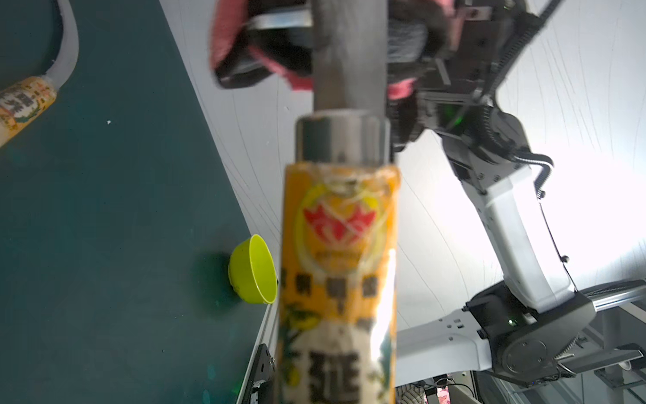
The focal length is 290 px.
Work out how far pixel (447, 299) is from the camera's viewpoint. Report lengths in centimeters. 71.1 centimeters
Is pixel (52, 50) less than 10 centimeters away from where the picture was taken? Nope
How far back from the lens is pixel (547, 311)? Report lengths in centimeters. 34.4 centimeters
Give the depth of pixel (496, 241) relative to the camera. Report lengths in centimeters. 33.8 centimeters
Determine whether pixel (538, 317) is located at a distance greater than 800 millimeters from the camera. Nope
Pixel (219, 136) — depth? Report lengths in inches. 23.5 inches
